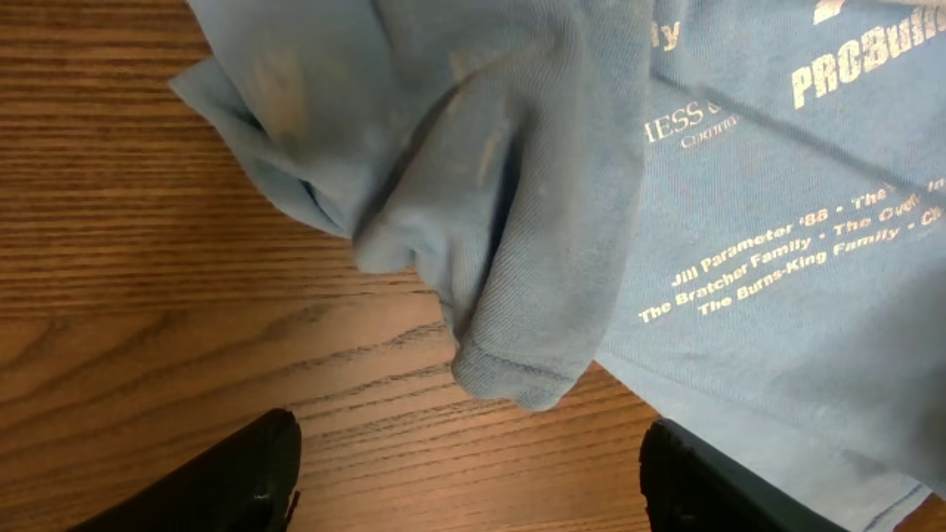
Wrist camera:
left or right for the T-shirt at [730, 185]
Use a full sentence.
Answer: The lateral correction needed for the T-shirt at [730, 185] is to the right.
How far is it, along the gripper's heading, from the fingertips to the T-shirt at [730, 185]? Use a full sentence.
Answer: The T-shirt at [730, 185] lies ahead of the gripper tips, along the gripper axis, by 8.0 centimeters.
In the wrist cam view, is the T-shirt at [730, 185] up or down from where the gripper points, and by how much? Use a full sentence.
Answer: The vertical component of the T-shirt at [730, 185]'s offset from the gripper axis, in the wrist image, is 2.8 centimeters up.
